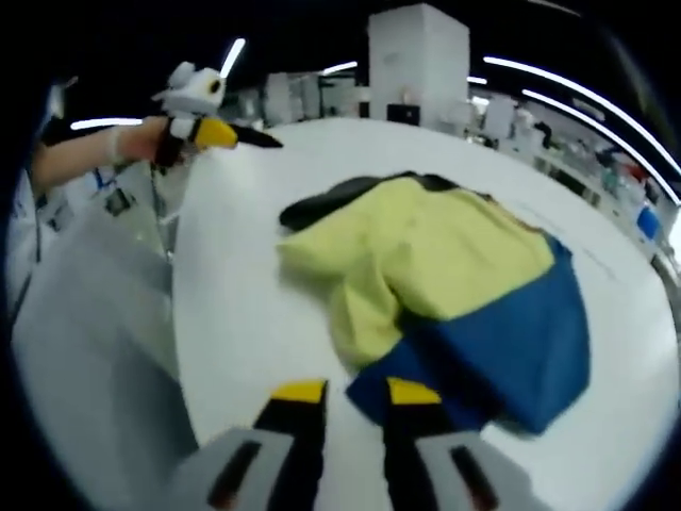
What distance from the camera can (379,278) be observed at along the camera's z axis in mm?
144

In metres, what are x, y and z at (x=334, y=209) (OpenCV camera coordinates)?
(-0.020, -0.084, 0.275)

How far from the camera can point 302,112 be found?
187.64 inches

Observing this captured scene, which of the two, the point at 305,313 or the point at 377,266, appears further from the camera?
the point at 305,313

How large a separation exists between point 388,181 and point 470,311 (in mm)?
236

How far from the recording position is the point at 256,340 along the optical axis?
0.160 metres

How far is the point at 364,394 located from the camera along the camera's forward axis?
12.6 cm

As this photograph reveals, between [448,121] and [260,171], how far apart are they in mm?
2653

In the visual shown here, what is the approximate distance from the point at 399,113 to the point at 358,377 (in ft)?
9.265

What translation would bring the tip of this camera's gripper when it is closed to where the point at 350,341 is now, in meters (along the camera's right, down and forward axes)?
(-0.011, -0.011, 0.017)

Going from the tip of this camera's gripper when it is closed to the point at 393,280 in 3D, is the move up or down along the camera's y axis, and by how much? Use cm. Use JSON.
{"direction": "up", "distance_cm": 5.2}

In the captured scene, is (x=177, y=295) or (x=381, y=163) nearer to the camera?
(x=177, y=295)

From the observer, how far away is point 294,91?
13.994 feet

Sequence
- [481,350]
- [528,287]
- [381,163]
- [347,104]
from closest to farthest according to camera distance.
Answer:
[481,350], [528,287], [381,163], [347,104]

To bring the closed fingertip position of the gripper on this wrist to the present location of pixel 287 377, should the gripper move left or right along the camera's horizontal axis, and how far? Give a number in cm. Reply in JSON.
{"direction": "left", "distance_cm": 5.5}

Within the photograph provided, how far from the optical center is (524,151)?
141.2 cm

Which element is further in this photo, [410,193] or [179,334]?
[410,193]

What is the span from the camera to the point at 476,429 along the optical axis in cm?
10.3

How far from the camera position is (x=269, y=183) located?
1.300 ft

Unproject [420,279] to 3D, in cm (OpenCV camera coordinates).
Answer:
(4.6, 0.3, 14.0)

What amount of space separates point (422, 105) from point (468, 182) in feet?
8.007

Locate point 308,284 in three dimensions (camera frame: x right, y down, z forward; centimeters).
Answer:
(-3.9, 0.9, 20.1)

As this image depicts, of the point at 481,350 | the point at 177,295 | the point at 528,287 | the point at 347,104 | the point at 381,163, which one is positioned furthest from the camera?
the point at 347,104

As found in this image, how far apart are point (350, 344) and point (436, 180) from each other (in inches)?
13.20

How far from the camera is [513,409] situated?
9.3cm

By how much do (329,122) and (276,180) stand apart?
1.127m

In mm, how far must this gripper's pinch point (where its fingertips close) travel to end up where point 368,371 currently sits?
8
